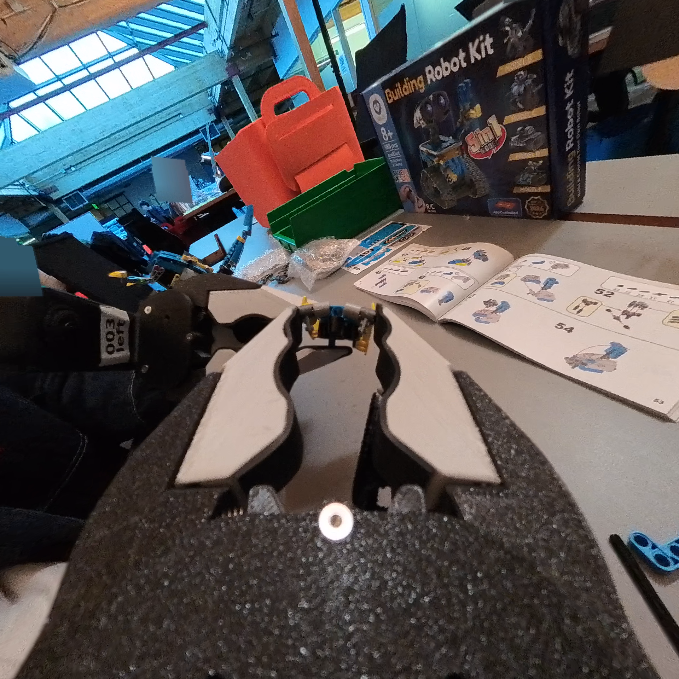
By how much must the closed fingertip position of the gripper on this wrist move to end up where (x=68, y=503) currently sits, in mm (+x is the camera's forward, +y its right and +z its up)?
(157, -293, -193)

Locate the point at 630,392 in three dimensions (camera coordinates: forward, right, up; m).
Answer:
(0.184, 0.187, -0.034)

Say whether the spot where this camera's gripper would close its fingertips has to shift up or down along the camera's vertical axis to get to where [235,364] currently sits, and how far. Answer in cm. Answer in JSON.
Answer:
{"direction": "down", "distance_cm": 2.4}

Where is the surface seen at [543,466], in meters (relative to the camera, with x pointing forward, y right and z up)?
(0.065, 0.046, -0.029)

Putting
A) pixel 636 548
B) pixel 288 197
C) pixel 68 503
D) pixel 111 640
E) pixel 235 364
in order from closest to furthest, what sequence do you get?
1. pixel 111 640
2. pixel 235 364
3. pixel 636 548
4. pixel 68 503
5. pixel 288 197

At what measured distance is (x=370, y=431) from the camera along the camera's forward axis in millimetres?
229

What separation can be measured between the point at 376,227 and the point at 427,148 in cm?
19.0

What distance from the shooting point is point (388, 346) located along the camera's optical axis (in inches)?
4.08

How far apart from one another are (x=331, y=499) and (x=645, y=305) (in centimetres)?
28.9

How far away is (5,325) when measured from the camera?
0.423 feet

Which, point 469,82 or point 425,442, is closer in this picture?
point 425,442

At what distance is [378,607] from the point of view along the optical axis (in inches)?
1.65

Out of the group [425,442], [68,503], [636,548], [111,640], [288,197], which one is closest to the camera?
[111,640]

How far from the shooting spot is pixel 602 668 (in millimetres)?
37

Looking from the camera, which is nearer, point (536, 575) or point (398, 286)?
point (536, 575)

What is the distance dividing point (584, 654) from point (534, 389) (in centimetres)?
20.9

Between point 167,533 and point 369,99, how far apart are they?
0.633 meters

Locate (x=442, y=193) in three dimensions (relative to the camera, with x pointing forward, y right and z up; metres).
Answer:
(0.498, 0.180, 0.255)

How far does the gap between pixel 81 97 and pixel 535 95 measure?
22.744 ft

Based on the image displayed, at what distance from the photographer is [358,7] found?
15.338 ft

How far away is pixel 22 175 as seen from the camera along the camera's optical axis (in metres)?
4.378

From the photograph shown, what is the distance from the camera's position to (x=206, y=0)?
183.11 inches

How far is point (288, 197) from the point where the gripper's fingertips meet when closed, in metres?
0.725

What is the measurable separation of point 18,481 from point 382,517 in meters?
0.413

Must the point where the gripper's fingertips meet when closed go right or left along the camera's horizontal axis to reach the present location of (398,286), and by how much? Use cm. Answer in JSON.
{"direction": "right", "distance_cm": 8.0}

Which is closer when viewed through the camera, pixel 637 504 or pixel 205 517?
pixel 205 517

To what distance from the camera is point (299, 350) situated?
0.598ft
